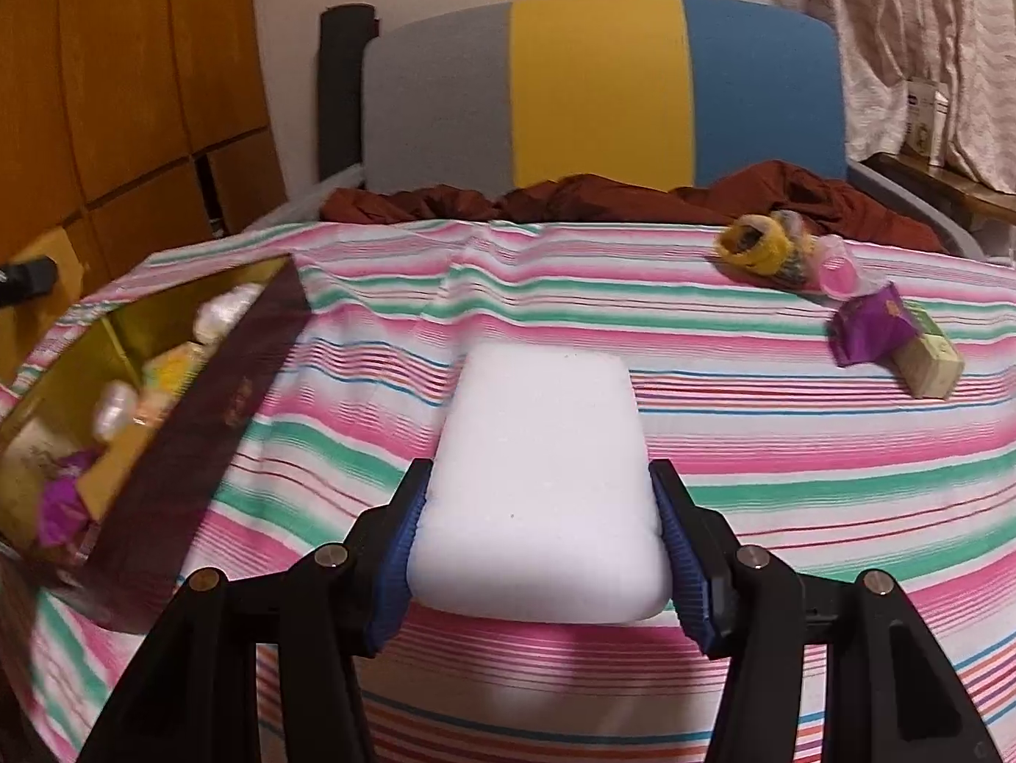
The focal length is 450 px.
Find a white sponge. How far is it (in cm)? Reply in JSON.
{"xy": [543, 481], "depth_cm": 10.3}
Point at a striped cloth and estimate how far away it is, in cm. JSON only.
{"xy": [771, 459], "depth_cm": 18.0}
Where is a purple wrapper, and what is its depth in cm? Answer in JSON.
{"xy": [870, 323], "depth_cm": 22.1}
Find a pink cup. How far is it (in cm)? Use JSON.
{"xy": [837, 271], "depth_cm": 27.1}
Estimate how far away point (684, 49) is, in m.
0.755
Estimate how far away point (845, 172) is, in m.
0.794
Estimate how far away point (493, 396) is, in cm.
13.5
